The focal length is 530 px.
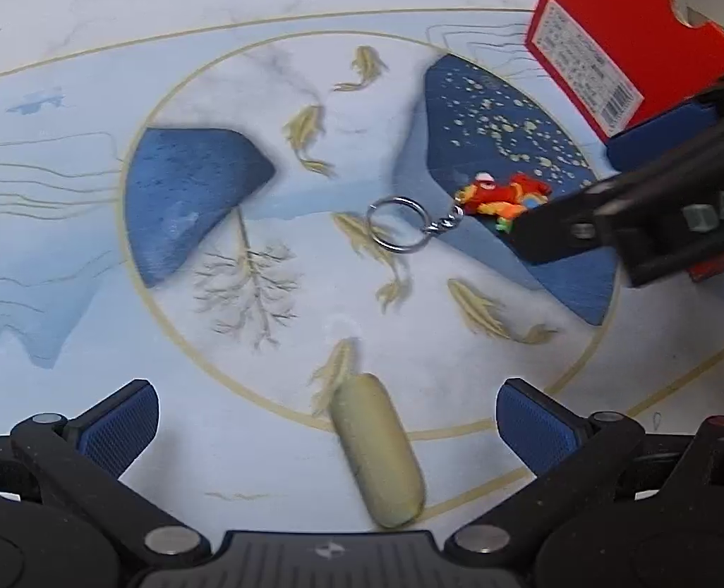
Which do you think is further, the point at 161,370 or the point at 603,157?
the point at 603,157

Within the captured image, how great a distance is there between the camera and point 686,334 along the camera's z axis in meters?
0.23

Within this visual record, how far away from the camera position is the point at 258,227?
22.2 cm

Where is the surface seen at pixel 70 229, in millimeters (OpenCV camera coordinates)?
(-128, -27, 206)

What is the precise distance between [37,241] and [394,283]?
0.518 ft

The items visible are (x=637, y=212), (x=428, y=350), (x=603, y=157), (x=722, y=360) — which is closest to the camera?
(x=637, y=212)

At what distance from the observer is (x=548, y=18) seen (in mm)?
302

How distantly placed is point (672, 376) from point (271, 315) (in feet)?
0.61

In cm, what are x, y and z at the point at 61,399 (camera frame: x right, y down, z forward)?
(-11.0, 4.1, 17.0)

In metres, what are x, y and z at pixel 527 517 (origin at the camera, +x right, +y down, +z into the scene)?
(0.023, 0.032, 0.067)

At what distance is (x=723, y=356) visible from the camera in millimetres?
228

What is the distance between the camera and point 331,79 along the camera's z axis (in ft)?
0.92

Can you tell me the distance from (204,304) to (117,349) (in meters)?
0.04

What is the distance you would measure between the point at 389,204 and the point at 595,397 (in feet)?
0.42

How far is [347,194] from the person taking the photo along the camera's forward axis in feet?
0.79

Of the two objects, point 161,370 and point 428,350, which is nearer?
point 161,370

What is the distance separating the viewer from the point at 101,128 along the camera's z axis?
0.24 metres

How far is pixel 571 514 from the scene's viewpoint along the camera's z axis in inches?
2.72

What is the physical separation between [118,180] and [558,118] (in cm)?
25.4

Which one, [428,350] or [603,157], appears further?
[603,157]

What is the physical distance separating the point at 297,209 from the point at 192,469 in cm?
12.0

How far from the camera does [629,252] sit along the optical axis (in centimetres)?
11.7

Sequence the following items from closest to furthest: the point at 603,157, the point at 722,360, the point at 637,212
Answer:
the point at 637,212 → the point at 722,360 → the point at 603,157
